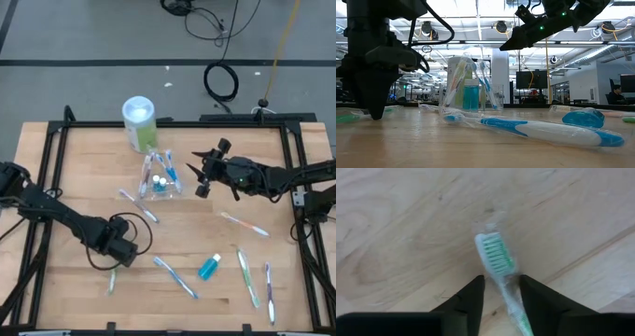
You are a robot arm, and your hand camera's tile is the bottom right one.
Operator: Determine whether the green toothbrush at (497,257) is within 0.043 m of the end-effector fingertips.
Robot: Yep
